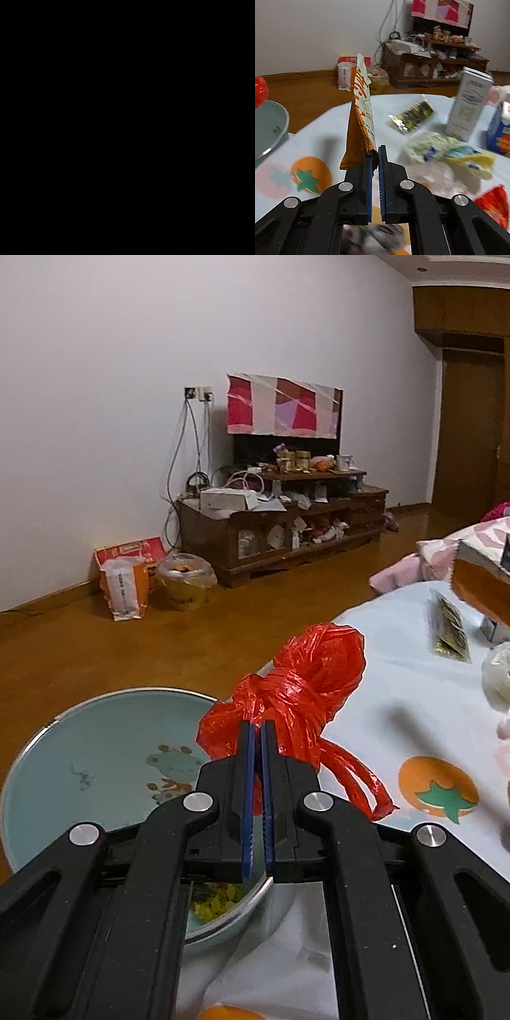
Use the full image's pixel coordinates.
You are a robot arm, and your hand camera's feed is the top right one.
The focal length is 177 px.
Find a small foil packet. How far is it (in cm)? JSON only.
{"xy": [411, 116], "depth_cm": 33.1}
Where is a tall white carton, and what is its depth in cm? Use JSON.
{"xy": [468, 106], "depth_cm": 27.7}
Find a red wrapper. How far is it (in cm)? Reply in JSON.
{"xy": [496, 206], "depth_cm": 14.4}
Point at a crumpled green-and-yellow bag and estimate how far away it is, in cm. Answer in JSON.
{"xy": [446, 152], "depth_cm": 23.1}
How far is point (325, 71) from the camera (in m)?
2.00
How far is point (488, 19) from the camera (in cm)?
220.8
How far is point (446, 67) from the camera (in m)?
1.96
